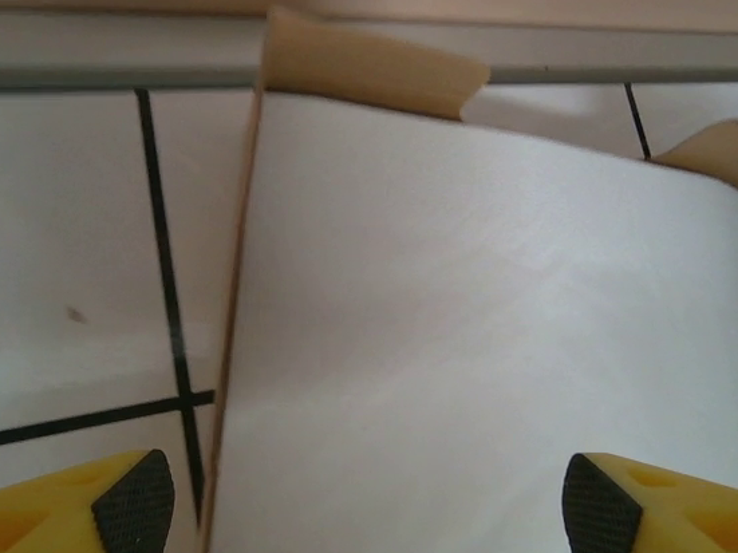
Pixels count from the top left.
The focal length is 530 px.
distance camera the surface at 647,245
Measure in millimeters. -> 177
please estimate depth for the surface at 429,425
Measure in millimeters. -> 143
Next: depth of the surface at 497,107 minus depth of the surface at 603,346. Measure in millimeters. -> 47
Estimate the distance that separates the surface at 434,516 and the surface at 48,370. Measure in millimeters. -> 112
